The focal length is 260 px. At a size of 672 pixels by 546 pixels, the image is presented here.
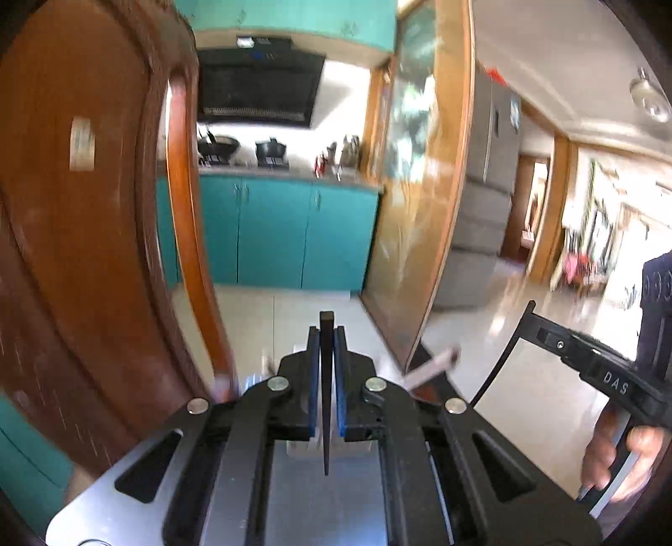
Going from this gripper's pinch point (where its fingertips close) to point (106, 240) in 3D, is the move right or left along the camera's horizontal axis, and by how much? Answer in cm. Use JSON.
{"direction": "left", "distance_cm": 14.8}

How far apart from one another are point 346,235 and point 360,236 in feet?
0.313

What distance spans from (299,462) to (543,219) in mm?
4711

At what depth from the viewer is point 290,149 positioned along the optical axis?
179.4cm

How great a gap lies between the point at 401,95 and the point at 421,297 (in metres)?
1.233

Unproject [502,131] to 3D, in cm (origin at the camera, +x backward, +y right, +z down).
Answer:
(-133.6, 129.5, -101.8)

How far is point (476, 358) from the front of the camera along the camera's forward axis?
1327 millimetres

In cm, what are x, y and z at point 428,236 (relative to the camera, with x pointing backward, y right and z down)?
(-106.0, 45.6, -15.5)

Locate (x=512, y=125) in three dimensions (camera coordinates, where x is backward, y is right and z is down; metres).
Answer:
(-1.325, 1.419, -1.106)

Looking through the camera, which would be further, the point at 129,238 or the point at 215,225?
the point at 215,225

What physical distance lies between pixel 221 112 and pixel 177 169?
5.709ft

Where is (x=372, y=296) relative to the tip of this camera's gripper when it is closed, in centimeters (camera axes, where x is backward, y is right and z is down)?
(-151.2, 30.9, 12.0)

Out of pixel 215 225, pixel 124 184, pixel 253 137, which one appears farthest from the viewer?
pixel 253 137

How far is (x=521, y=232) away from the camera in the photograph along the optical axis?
12.183ft

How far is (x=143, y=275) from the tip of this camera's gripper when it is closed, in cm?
15.3

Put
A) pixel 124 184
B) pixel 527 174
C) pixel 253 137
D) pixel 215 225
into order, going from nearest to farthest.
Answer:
pixel 124 184
pixel 215 225
pixel 253 137
pixel 527 174

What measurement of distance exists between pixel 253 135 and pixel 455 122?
1422mm

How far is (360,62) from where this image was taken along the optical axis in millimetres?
1538

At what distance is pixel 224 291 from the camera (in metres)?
1.633

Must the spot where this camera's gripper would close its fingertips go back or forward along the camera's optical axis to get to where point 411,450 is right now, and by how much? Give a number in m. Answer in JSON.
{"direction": "back", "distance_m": 0.079}

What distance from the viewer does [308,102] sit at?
60.86 inches

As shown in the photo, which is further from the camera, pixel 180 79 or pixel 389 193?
pixel 389 193

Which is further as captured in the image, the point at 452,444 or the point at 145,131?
the point at 145,131

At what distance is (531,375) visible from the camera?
3.975 feet

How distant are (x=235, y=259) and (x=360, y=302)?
89.0 cm

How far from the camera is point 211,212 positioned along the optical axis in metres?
1.407

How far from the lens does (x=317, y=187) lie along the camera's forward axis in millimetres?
1471
